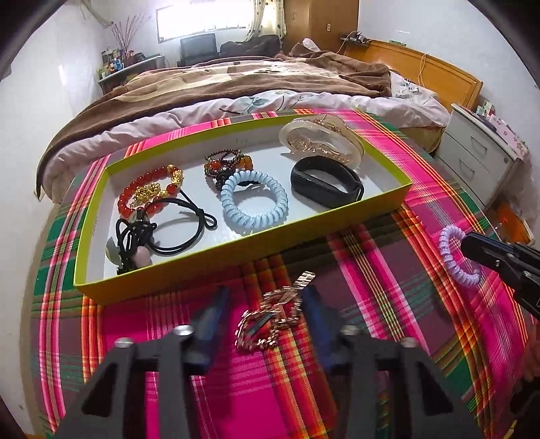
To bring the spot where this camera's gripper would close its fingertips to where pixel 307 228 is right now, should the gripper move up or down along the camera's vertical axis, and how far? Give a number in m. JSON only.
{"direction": "up", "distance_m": 0.040}

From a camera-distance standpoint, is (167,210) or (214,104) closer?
(167,210)

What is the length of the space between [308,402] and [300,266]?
0.294ft

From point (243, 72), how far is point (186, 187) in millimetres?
1076

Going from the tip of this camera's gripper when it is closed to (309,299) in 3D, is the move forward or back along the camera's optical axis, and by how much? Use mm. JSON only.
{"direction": "back", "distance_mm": 31}

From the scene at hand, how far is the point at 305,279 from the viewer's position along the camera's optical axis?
0.13m

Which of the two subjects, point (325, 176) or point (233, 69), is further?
point (233, 69)

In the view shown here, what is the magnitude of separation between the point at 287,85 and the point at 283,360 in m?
0.81

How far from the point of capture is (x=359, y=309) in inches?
4.72

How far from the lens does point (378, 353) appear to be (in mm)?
62

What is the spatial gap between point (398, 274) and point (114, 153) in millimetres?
406

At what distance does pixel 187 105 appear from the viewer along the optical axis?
0.50 meters

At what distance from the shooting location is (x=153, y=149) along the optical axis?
0.609 feet

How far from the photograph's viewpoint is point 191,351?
2.63 inches

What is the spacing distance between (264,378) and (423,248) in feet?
0.54

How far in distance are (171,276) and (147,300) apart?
0.103ft

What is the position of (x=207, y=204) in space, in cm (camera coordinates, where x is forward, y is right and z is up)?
(17.2, -5.2, 2.8)

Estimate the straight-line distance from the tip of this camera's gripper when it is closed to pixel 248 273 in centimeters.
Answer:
1.7

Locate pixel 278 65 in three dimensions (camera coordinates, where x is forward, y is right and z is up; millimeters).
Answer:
(1107, 79, 1224)

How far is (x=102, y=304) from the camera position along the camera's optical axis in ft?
0.37

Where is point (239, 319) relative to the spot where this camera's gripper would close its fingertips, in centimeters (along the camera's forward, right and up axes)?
(-1.3, -1.7, -1.6)

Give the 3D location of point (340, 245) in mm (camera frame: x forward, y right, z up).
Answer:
(150, 55, -7)

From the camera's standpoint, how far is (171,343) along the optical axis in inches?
2.62

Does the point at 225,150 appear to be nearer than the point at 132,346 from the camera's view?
No

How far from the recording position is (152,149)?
185 millimetres

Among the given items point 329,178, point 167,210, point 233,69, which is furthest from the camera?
point 233,69

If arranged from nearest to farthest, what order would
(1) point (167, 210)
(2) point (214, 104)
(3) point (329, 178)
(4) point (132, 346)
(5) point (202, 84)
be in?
(4) point (132, 346) → (1) point (167, 210) → (3) point (329, 178) → (2) point (214, 104) → (5) point (202, 84)
